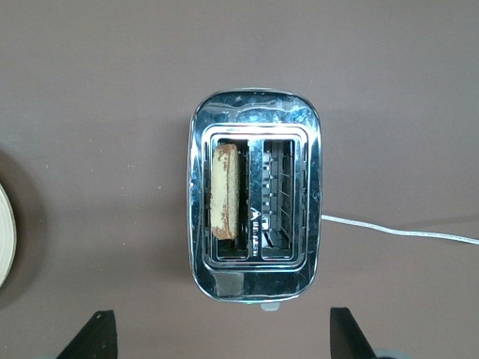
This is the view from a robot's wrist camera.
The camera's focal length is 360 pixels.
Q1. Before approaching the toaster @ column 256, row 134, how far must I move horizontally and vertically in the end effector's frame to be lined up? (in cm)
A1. Right 2.3 cm, then up 8.6 cm

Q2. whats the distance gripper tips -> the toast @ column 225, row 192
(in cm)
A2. 23.9 cm

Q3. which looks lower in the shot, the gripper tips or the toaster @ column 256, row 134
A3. The gripper tips

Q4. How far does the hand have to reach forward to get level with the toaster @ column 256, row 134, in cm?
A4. 25.4 cm

